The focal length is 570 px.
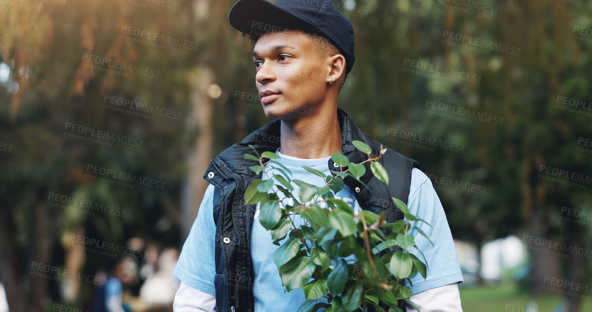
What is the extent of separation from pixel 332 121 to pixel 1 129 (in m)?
8.90

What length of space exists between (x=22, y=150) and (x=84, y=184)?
255cm

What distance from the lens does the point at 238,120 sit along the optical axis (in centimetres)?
456

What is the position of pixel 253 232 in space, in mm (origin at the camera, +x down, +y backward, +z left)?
(251, -1880, 138)

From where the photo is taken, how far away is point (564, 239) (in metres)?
13.5

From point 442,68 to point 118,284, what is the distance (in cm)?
610

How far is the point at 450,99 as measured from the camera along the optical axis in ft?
53.4

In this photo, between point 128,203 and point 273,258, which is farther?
point 128,203

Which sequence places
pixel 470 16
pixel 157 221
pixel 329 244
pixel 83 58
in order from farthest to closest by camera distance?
pixel 157 221 > pixel 470 16 > pixel 83 58 > pixel 329 244

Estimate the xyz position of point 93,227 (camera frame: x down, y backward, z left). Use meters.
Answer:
(2.31, -18.50, 6.52)

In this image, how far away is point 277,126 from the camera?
7.34ft

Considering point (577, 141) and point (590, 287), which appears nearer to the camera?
point (577, 141)

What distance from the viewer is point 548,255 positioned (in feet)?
57.9

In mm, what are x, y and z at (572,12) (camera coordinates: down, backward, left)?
(-1341, -5390, -2589)

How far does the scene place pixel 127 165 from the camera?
11448mm

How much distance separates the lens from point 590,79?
993 cm

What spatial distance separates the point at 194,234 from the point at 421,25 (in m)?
4.42

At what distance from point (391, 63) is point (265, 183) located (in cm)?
359

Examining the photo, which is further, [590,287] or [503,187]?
[590,287]

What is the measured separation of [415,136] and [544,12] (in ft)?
35.3

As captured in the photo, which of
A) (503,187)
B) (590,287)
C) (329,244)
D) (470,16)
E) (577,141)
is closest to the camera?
(329,244)

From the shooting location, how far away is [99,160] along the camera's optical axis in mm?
11126

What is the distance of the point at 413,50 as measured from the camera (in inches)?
197
